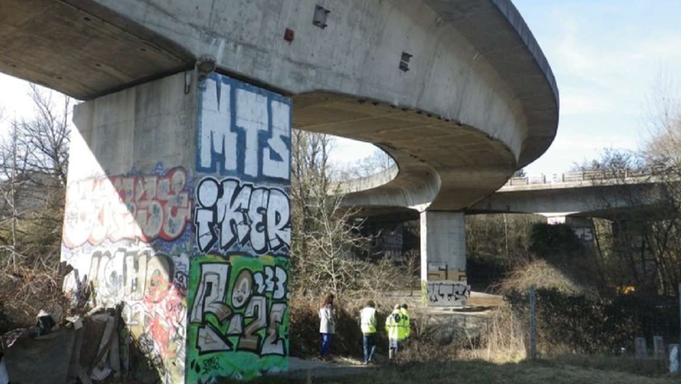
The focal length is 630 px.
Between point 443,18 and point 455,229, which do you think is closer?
point 443,18

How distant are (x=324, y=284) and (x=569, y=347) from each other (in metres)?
8.31

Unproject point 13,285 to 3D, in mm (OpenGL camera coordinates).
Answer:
(-4858, -1382, -9365)

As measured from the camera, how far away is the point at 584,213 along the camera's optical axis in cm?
3619

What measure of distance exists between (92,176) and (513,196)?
3140 cm

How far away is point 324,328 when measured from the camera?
47.8ft

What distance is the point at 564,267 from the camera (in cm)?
3005

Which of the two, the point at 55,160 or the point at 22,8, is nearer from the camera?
the point at 22,8

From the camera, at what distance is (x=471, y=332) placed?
1969 centimetres

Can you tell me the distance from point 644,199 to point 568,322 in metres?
9.80

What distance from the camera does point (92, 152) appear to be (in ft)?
36.6

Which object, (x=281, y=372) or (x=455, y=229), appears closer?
(x=281, y=372)

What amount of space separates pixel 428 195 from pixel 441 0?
20.8m

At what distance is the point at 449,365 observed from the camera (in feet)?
38.9

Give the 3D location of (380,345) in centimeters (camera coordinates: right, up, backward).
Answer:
(111, -429, -1750)

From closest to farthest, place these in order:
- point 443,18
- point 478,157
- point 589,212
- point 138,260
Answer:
point 138,260 < point 443,18 < point 478,157 < point 589,212

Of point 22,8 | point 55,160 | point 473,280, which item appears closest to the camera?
point 22,8

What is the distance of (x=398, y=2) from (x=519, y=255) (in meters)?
41.3

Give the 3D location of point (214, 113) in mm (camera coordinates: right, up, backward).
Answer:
(-1923, 1200, -9593)

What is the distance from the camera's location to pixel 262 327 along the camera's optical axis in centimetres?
1000

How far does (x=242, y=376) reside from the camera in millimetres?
9569

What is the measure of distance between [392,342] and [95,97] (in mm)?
8468

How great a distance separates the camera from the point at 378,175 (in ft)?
112
